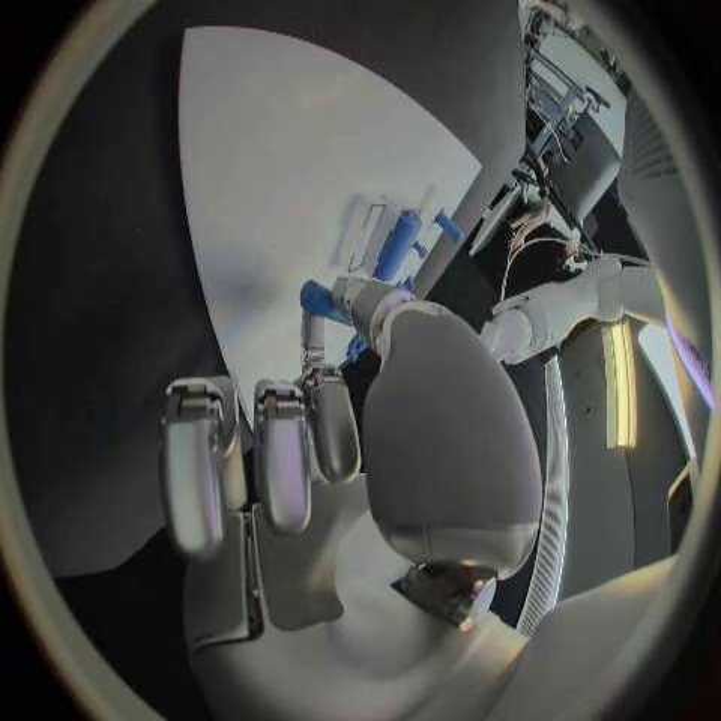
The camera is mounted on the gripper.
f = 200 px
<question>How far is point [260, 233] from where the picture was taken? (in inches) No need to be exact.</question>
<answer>Close to 4 inches.</answer>
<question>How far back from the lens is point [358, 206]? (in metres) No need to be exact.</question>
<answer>Approximately 0.13 metres.</answer>
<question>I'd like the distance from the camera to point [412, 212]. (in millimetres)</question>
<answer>Around 153 millimetres.</answer>
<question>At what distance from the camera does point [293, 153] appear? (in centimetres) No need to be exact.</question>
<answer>It's 7 centimetres away.</answer>
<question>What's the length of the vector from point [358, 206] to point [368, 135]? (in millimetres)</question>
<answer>45 millimetres</answer>
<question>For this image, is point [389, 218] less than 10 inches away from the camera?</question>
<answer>yes</answer>
